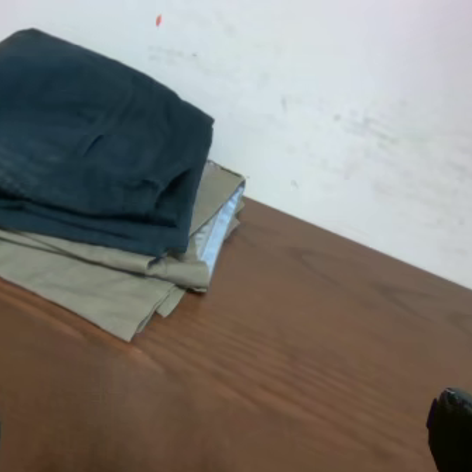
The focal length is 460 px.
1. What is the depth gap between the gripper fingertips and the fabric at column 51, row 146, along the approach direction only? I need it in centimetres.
Still 34.7cm.
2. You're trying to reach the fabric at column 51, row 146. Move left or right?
Confirmed: left.
